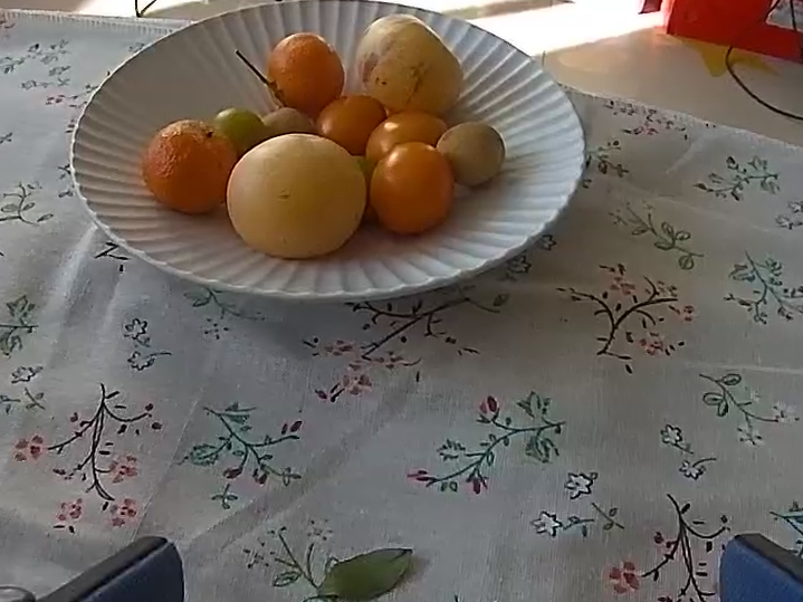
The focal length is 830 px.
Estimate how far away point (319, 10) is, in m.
0.389
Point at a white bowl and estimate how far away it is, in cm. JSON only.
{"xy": [536, 94], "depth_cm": 35.4}
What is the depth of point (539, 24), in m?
1.144
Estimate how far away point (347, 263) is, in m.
0.292
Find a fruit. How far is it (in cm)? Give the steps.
Location: (324, 150)
Edges: (226, 197), (366, 197)
Size in pixels = 366 - 226 = 140 px
Actual size: about 5.0 cm
Distance from the camera = focal length * actual size / size in pixels = 830 * 5.0 / 140 = 29.6 cm
